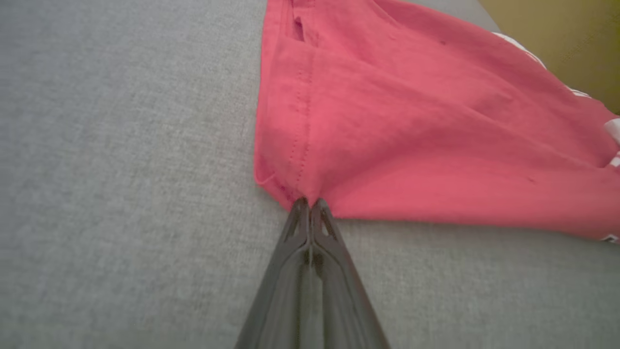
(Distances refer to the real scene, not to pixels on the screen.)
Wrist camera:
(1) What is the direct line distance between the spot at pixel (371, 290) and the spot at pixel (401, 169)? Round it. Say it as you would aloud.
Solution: Six centimetres
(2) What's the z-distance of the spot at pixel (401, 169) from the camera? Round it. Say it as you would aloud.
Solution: Twelve centimetres
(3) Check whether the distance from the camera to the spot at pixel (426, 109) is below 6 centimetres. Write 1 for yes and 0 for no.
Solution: 0
